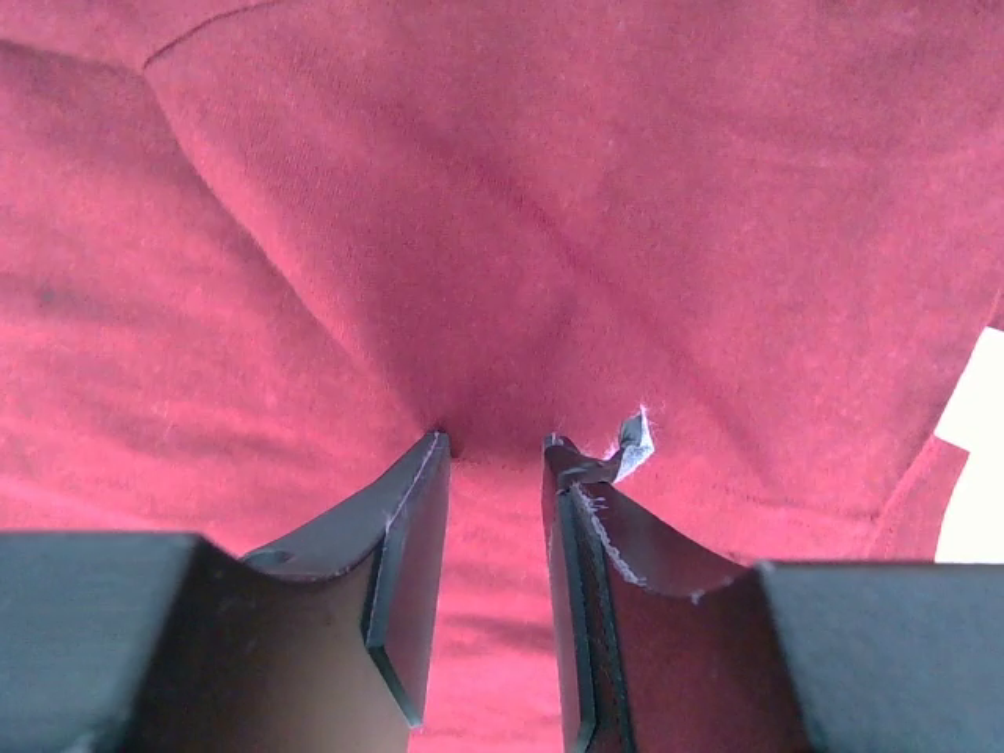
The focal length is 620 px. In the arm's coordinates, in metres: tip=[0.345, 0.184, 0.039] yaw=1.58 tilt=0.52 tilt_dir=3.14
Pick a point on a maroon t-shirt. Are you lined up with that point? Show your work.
Maroon t-shirt: at (311, 231)
Spot straight below the gripper: (494, 411)
Offset right in the image ≈ -0.045 m
Offset up in the image ≈ 0.048 m
Image right, in the arm's axes = (cos(yaw), sin(yaw)) = (cos(1.58), sin(1.58)) = (-0.009, 1.000)
Image up, in the arm's axes = (-sin(yaw), cos(yaw)) = (-1.000, -0.009)
Move = offset right × image right + offset up × image up = -0.045 × (-0.009, 1.000) + 0.048 × (-1.000, -0.009) = (-0.048, -0.045) m
Target = tip + move = (0.345, 0.184) + (-0.048, -0.045) = (0.297, 0.139) m
Length of the move = √((-0.048)² + (-0.045)²) = 0.066 m
Lined up (within 0.02 m)? 0.066 ≥ 0.02, so no
